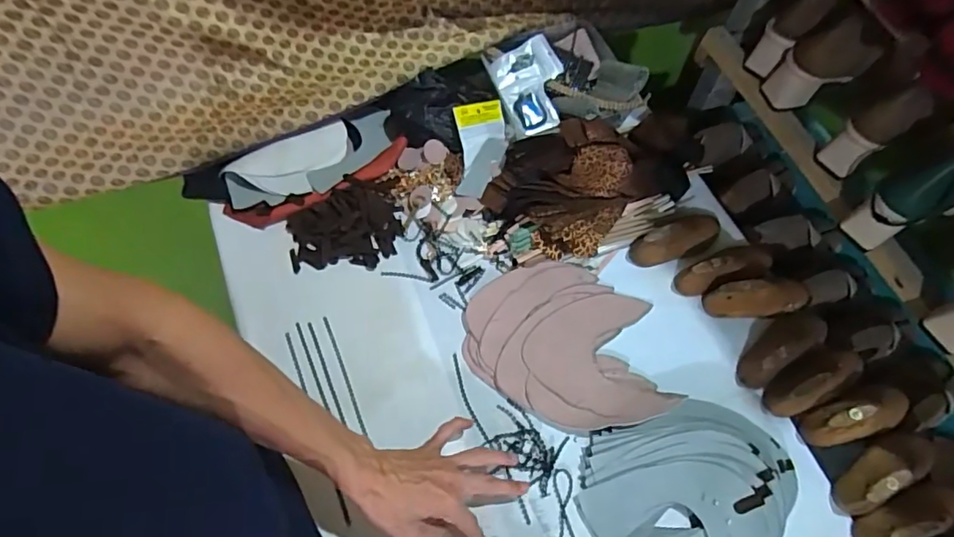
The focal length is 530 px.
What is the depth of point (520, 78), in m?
0.796
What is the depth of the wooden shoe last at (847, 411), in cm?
61.0
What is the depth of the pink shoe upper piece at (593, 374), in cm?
65.4
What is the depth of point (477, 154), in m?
0.755
